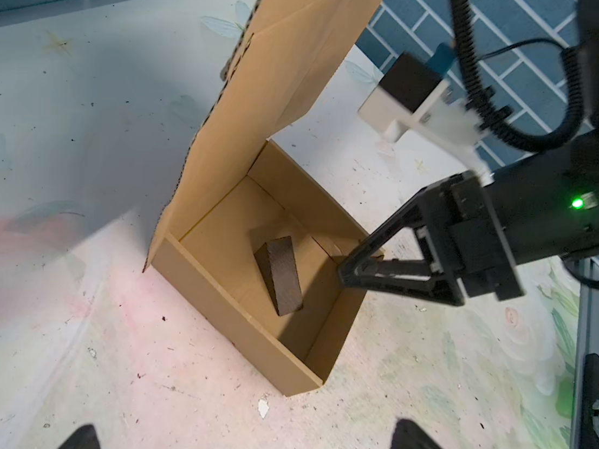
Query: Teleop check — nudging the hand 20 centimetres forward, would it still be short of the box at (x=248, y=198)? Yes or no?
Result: yes
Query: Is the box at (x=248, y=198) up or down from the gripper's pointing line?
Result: In the gripper's own frame, the vertical direction toward the box at (x=248, y=198) is down.
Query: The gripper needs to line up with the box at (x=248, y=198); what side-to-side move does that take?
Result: The left-right offset of the box at (x=248, y=198) with respect to the end effector is 0.3 centimetres to the right.
